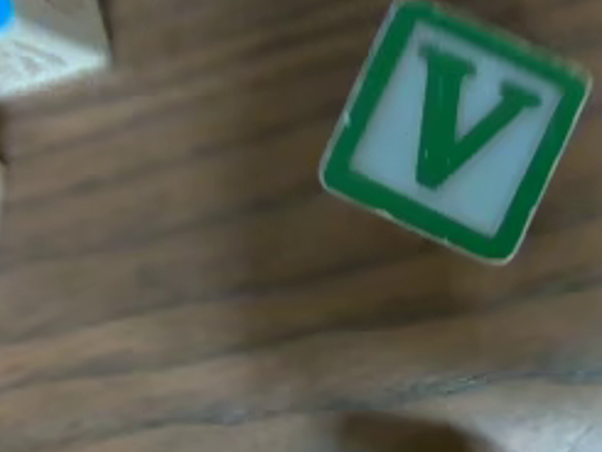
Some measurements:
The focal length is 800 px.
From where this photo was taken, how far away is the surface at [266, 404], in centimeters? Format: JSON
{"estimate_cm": 14.7}

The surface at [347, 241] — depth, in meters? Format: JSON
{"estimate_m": 0.143}

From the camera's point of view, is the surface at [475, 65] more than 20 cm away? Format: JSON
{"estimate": false}

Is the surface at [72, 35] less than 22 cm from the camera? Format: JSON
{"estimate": true}

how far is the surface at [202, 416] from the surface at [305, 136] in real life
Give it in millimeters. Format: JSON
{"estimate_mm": 54}

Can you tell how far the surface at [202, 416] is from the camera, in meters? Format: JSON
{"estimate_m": 0.149}

